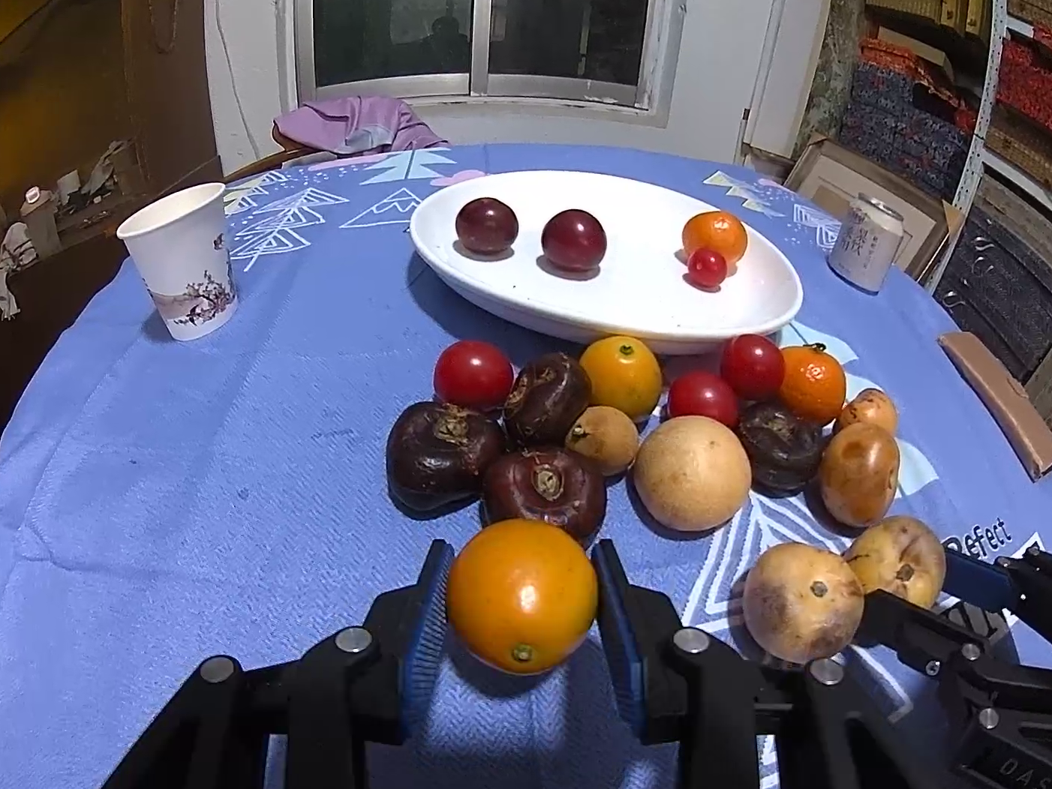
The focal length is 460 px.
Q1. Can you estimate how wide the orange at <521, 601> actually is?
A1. 3.4 cm

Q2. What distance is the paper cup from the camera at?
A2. 18.0 cm

